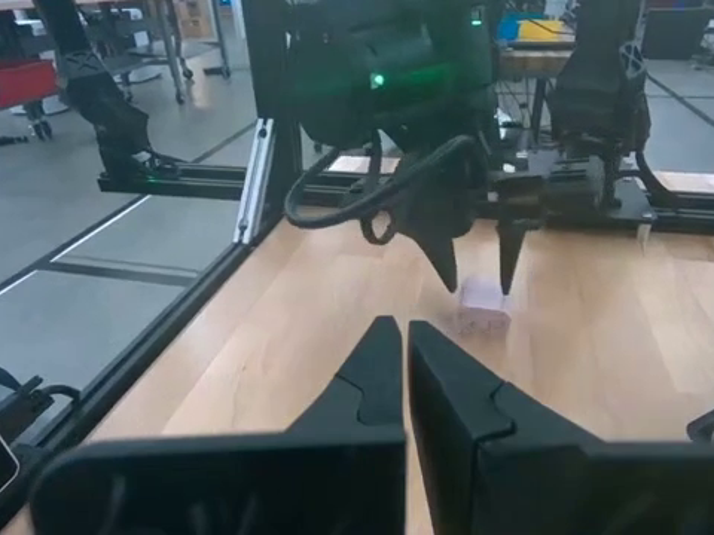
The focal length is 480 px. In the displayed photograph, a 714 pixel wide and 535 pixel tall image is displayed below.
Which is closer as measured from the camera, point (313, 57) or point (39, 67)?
point (313, 57)

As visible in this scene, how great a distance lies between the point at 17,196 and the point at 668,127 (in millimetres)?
4261

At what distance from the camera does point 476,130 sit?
29.7cm

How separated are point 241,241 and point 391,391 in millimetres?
480

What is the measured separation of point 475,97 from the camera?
29.0 centimetres

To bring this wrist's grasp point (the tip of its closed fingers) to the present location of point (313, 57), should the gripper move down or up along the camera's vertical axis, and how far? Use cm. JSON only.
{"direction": "up", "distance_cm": 13.3}

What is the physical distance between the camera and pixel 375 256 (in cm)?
49.8

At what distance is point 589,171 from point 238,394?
278 mm

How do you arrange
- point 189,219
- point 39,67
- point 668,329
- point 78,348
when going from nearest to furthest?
point 668,329
point 78,348
point 189,219
point 39,67

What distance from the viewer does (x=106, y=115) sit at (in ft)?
1.879

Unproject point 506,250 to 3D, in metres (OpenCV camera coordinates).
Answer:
(0.108, -0.012, 0.343)

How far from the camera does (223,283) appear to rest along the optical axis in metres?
0.477

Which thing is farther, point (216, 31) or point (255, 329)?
point (216, 31)

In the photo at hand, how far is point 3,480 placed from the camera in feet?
0.883

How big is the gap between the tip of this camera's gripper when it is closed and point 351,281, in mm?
350

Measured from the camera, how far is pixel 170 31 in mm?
4419

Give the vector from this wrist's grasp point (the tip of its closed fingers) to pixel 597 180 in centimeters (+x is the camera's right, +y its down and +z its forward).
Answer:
(13.6, -7.2, 18.5)

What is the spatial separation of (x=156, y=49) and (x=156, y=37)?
0.334 ft

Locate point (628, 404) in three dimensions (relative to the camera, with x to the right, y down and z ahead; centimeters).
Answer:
(18.0, 9.1, 31.1)

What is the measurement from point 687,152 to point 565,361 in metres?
3.234

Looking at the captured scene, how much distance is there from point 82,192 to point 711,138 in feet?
13.030

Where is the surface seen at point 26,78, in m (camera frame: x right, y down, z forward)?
(-2.222, -1.274, 3.271)

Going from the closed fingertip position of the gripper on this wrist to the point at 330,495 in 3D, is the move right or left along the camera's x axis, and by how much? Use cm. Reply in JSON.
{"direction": "left", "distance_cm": 1.6}

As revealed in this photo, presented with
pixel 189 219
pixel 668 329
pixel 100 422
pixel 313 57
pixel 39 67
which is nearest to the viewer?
pixel 313 57

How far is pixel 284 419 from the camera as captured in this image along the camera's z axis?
0.318m

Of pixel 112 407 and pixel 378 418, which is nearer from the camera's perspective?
pixel 378 418

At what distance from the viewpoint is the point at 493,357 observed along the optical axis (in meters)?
0.359
